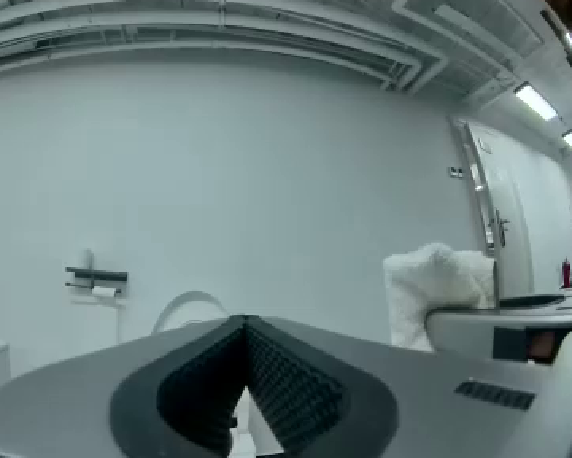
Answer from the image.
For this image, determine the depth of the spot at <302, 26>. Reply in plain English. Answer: The spot at <302, 26> is at a depth of 121 cm.
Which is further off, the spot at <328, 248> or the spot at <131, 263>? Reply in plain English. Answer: Seen from the camera, of the spot at <328, 248> and the spot at <131, 263> the further one is the spot at <328, 248>.
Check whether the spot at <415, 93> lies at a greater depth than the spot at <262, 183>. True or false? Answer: True.
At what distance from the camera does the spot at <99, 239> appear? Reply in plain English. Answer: The estimated depth of the spot at <99, 239> from the camera is 96 cm.
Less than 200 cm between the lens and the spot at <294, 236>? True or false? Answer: True.
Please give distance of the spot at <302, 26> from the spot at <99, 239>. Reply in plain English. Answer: The real-world distance between the spot at <302, 26> and the spot at <99, 239> is approximately 172 cm.
